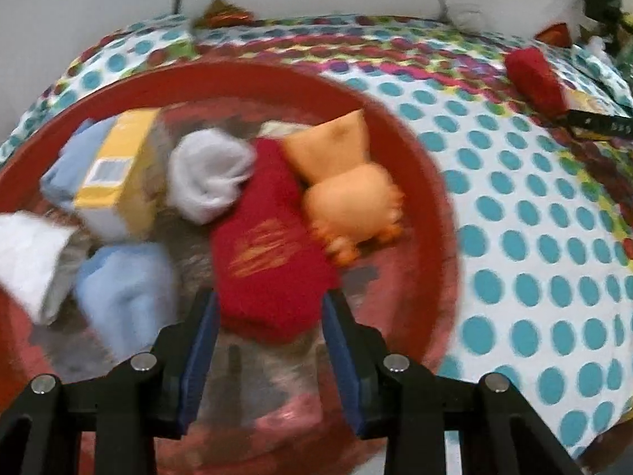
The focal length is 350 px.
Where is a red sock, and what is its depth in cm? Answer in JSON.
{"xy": [273, 273], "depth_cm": 14.7}
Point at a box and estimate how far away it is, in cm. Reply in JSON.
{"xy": [120, 192], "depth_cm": 17.8}
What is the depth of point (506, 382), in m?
0.061
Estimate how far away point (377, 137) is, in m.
0.236
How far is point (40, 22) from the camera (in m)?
0.388
